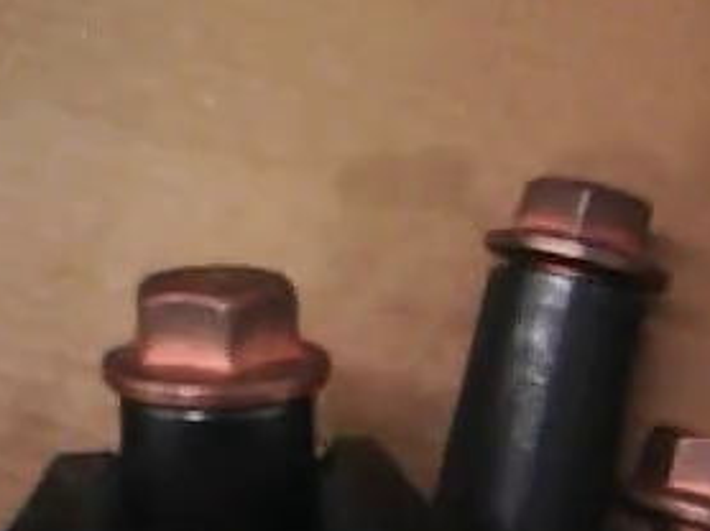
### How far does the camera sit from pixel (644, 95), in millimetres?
I'd say 160 millimetres.

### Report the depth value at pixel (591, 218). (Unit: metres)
I'd estimate 0.137 metres.

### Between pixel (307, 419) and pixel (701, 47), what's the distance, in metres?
That's roughly 0.080 metres.

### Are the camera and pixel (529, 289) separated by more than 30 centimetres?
nope

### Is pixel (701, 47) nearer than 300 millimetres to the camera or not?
yep

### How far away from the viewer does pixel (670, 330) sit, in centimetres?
About 15.6 centimetres from the camera.

